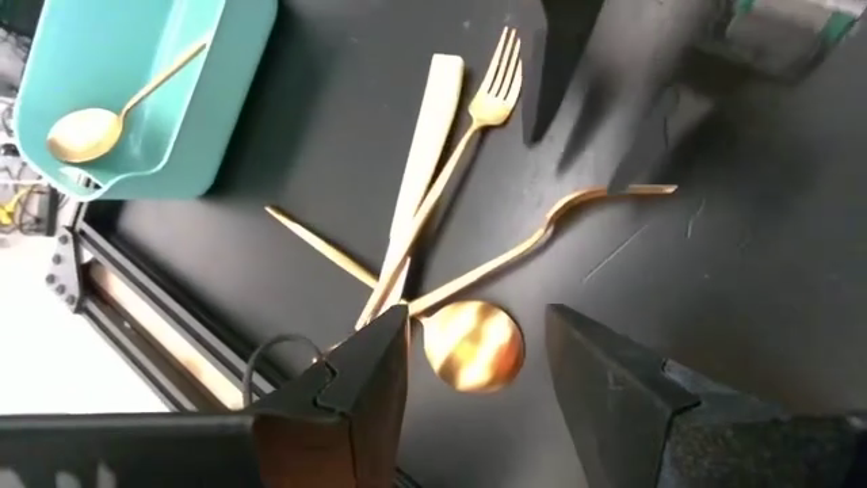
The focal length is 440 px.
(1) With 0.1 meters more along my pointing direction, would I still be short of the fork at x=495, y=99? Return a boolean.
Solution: true
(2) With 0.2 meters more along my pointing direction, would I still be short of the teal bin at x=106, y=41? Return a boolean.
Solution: true
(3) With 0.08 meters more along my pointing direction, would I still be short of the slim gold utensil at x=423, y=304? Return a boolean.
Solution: true
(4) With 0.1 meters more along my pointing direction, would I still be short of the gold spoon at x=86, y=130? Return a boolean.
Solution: true
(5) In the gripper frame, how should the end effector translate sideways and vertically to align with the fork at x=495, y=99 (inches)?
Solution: In the end effector's frame, pointing the fingers straight at the fork at x=495, y=99 calls for a shift of 1 inch to the right and 2 inches up.
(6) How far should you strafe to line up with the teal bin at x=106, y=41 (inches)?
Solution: 11 inches to the left, roughly.
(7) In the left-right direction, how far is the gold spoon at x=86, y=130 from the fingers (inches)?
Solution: 11 inches to the left to line up with the gold spoon at x=86, y=130.
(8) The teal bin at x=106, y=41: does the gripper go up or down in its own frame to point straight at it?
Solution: To aim directly at the teal bin at x=106, y=41, the end effector must shift, in its own frame, up.
